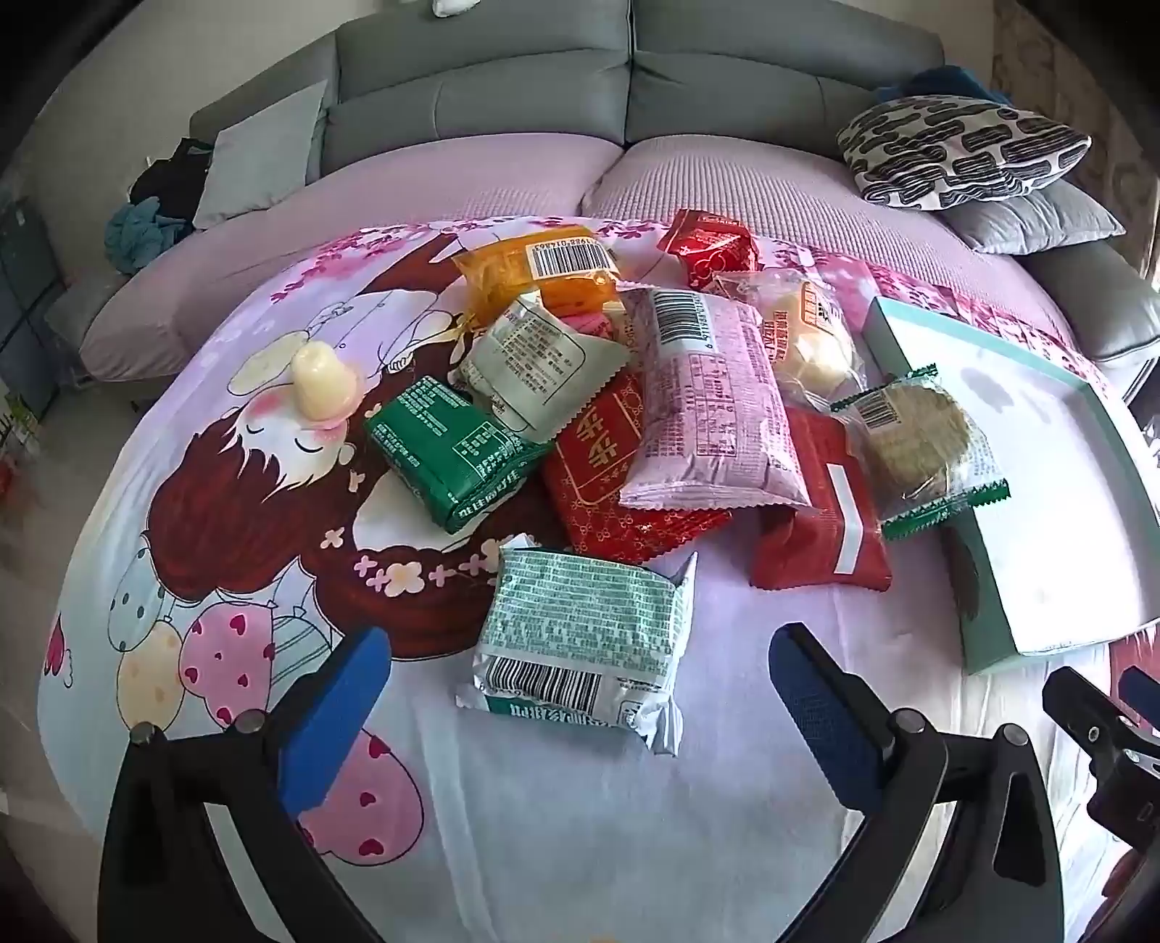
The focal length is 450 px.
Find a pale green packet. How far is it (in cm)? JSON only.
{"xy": [581, 646], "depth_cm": 12.6}
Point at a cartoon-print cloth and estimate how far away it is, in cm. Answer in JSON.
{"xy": [240, 465], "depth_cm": 19.9}
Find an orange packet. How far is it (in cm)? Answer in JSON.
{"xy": [541, 273], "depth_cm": 22.3}
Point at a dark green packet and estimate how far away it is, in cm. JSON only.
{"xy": [454, 454], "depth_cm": 17.1}
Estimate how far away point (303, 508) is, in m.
0.188
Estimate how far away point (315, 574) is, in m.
0.168
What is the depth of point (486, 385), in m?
0.198
